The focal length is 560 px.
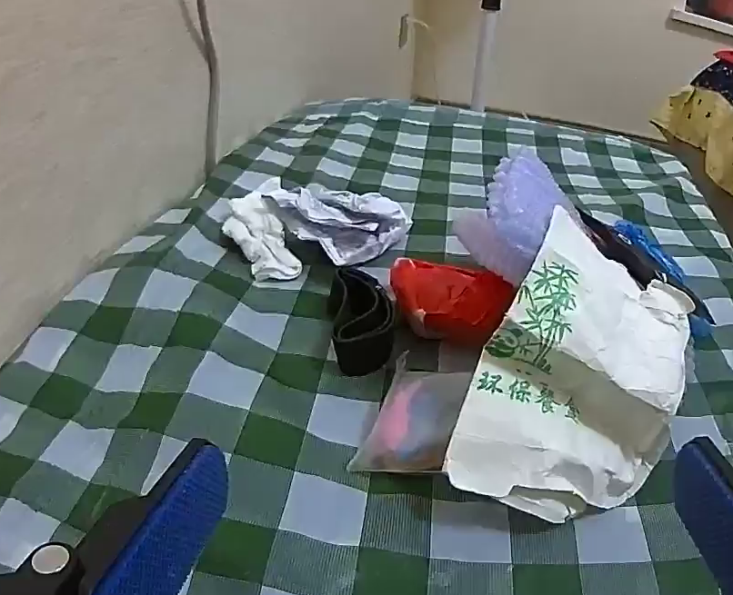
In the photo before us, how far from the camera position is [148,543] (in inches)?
3.14

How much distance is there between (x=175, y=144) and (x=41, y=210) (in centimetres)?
16.4

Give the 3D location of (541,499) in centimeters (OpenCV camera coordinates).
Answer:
(6.8, 8.1, 20.5)

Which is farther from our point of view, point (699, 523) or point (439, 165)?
point (439, 165)

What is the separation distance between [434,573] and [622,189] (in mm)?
440

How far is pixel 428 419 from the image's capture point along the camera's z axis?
244mm

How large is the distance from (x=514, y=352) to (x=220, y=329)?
0.159 m

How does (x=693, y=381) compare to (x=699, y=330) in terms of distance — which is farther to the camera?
(x=699, y=330)

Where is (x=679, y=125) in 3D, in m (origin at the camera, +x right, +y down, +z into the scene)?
(0.691, -0.389, 1.071)

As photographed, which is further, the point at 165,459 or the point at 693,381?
the point at 693,381

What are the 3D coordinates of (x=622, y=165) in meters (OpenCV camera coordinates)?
(0.278, -0.146, 0.559)

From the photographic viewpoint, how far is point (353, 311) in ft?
1.025

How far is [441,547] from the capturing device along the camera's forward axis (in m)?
0.207

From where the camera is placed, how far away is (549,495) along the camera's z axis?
0.205m

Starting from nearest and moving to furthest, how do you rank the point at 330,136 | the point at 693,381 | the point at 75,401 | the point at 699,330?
the point at 75,401 < the point at 693,381 < the point at 699,330 < the point at 330,136

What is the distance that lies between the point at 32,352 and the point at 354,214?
0.781 feet

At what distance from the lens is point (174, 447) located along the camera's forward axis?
23.2cm

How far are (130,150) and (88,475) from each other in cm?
24.7

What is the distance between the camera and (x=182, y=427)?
242 mm

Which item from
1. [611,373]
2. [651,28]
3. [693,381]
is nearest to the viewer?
[611,373]

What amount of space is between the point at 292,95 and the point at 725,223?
75.9cm

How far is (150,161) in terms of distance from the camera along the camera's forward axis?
0.404 metres

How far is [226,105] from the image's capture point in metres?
0.505
